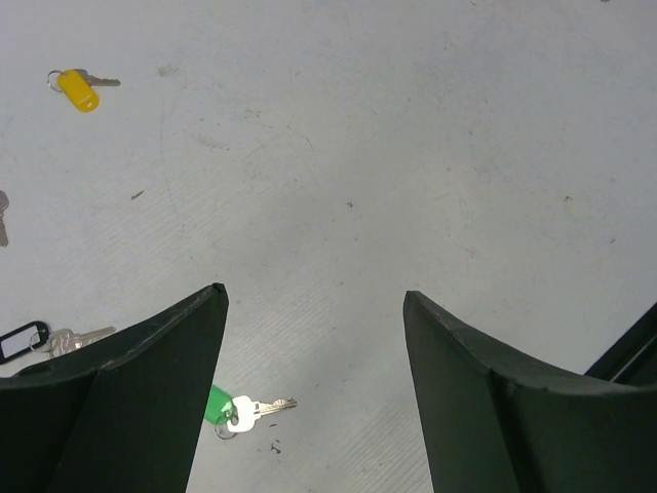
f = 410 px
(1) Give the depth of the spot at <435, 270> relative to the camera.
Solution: 13.0 in
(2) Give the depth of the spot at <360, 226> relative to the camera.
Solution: 13.4 in
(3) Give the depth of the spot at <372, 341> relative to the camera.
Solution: 12.4 in
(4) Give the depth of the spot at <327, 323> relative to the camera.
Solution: 12.6 in
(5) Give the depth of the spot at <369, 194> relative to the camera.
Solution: 13.7 in
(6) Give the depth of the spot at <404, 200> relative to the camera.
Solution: 13.7 in
